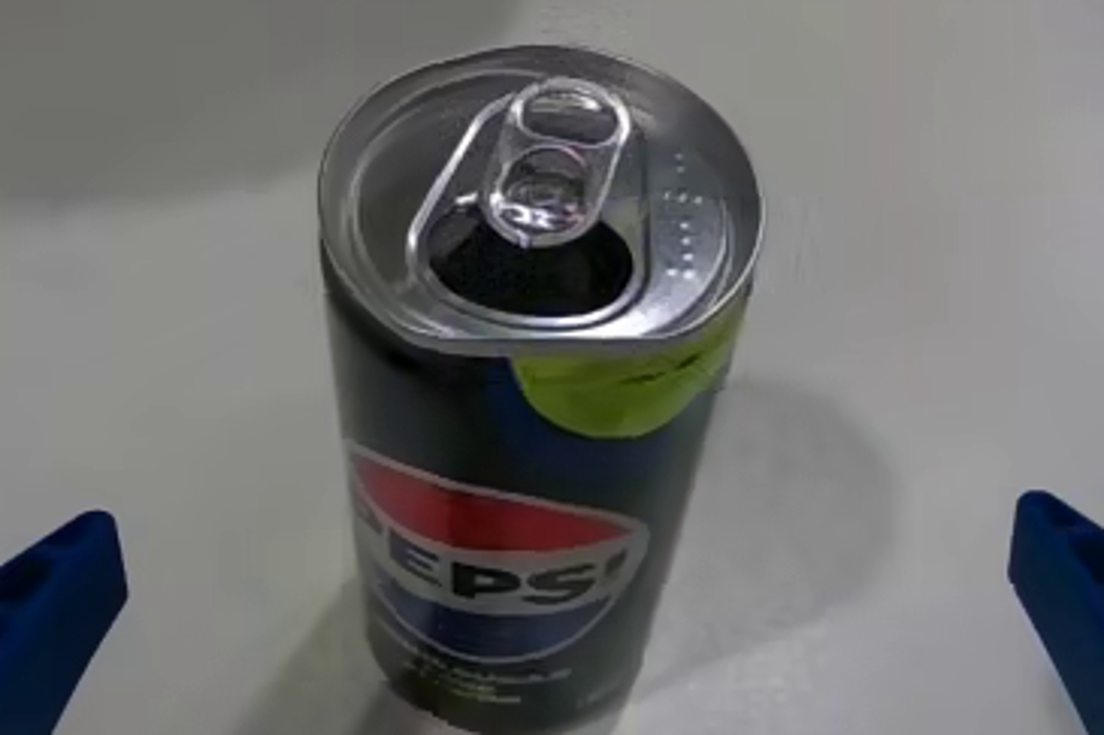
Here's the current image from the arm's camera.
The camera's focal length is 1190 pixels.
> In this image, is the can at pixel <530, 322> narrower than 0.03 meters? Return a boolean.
False
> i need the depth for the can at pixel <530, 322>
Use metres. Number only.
0.128
